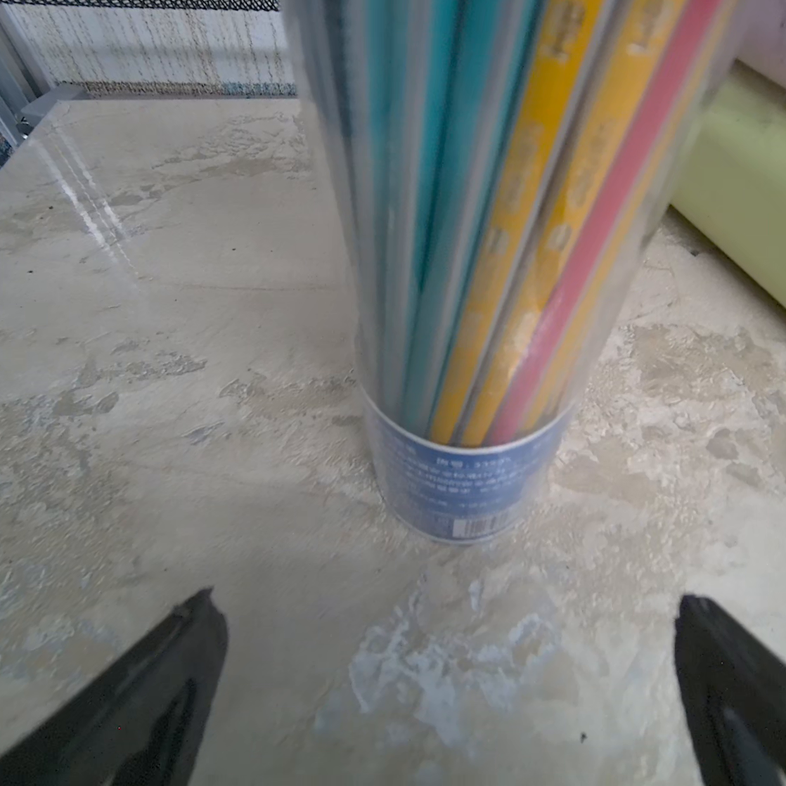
Query: How much should the hand move in the plane at right angles to the fingers to point right at the pencil tube at pixel 519,190?
Result: Right 0.9 centimetres; up 7.7 centimetres
Query: What advance is still needed to bring the fingertips level with the pencil tube at pixel 519,190?
Result: About 0.7 centimetres
